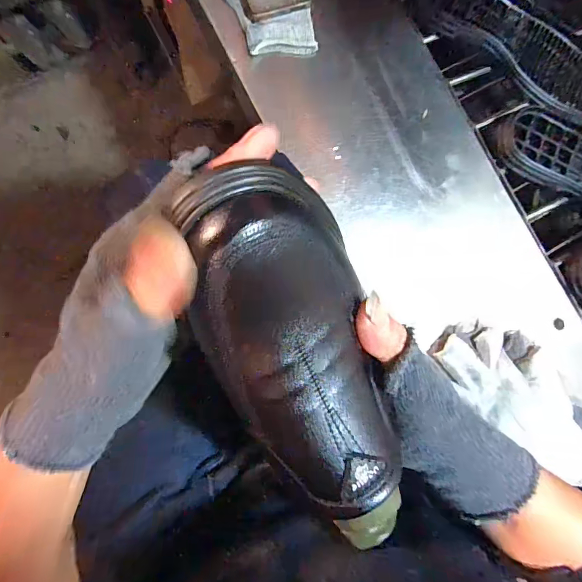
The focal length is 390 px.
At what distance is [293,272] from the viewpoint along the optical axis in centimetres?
18.6

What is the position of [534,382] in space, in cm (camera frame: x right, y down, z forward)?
(25.6, 9.4, 45.6)

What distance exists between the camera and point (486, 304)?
0.46 m

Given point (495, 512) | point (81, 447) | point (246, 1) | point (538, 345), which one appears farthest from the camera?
point (538, 345)

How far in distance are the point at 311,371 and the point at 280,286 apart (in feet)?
0.14

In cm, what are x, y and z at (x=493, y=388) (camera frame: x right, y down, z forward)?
(20.9, 10.0, 44.5)

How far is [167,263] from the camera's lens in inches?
5.95

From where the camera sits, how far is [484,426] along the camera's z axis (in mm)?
271

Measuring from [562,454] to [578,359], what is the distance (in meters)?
0.10

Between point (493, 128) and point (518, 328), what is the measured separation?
244 mm

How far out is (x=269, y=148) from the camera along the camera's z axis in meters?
0.17

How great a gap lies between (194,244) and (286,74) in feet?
2.02

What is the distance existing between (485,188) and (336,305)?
0.36 meters

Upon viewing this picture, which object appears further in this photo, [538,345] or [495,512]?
[538,345]

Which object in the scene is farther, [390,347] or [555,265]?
[555,265]

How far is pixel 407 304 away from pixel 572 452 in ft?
0.71

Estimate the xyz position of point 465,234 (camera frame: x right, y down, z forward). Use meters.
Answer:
(0.194, -0.067, 0.462)

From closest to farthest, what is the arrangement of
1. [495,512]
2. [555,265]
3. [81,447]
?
[81,447], [495,512], [555,265]

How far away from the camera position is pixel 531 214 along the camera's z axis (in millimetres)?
517

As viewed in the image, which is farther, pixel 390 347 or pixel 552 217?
pixel 552 217

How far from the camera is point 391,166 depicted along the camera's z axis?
45.3cm

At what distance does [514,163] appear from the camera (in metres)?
0.50

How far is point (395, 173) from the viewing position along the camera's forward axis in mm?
454
